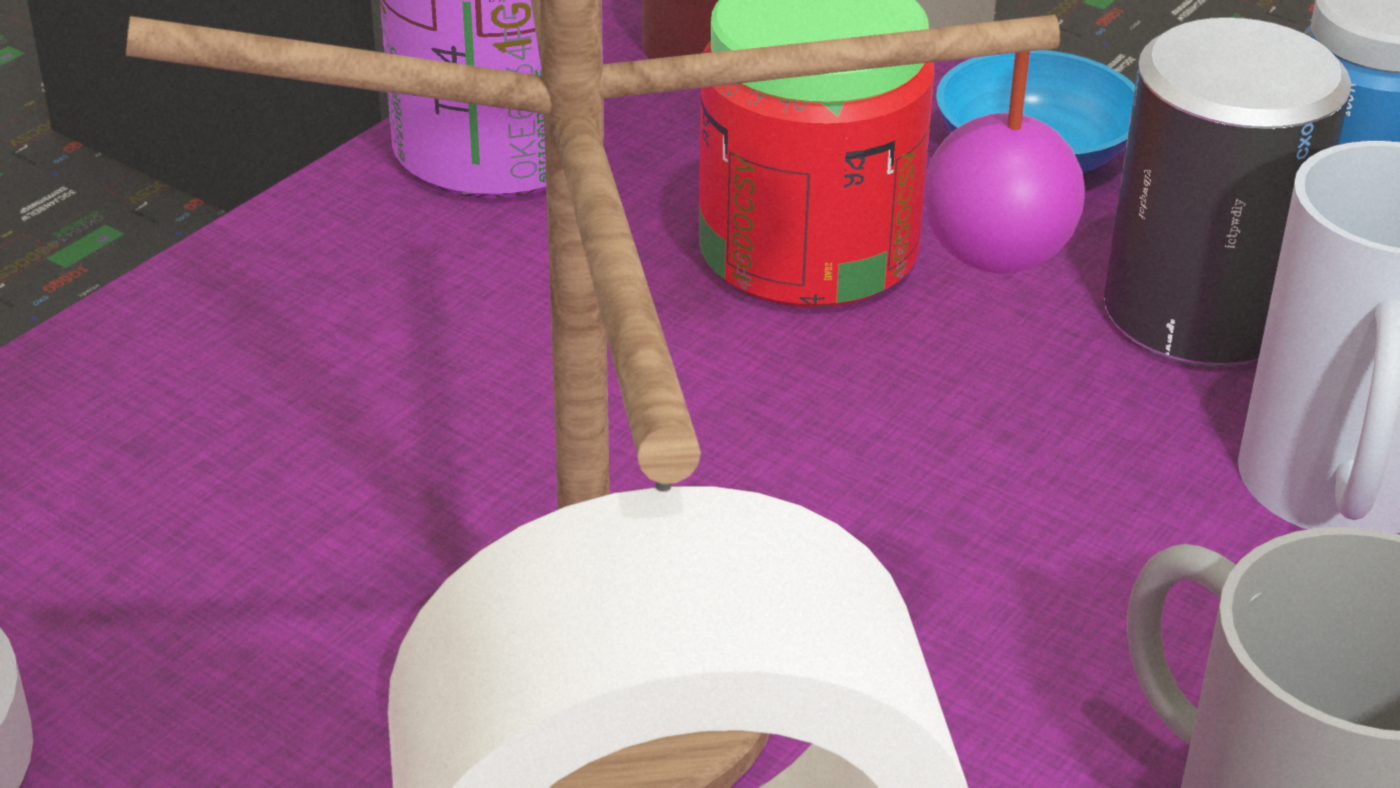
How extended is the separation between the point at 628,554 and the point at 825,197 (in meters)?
0.444

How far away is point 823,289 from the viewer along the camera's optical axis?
2.774ft

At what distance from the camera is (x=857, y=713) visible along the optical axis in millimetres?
380

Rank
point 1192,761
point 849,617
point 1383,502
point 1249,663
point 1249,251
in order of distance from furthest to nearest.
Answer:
point 1249,251 > point 1383,502 > point 1192,761 > point 1249,663 > point 849,617

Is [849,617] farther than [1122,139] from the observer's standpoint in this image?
No

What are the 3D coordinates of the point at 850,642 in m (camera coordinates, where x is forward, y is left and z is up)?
(0.387, -0.026, -0.043)

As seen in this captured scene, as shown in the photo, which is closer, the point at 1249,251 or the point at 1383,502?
the point at 1383,502

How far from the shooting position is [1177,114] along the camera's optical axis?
2.539ft

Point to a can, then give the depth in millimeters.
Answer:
(1215, 182), 779 millimeters

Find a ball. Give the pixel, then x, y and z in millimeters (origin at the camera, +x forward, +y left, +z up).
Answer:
[1003, 194], at (577, -78, 52)

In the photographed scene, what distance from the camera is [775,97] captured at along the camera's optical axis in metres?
0.805

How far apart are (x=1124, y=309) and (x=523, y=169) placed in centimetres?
24.7

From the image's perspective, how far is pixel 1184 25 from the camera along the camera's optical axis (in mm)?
811

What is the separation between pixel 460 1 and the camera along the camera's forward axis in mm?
856

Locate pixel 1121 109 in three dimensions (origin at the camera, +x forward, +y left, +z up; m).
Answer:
(0.946, -0.179, 0.121)

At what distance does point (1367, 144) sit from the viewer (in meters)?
0.737

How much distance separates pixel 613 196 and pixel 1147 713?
28.3 cm

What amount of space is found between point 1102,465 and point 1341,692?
161 mm

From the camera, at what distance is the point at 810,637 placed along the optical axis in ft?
1.252
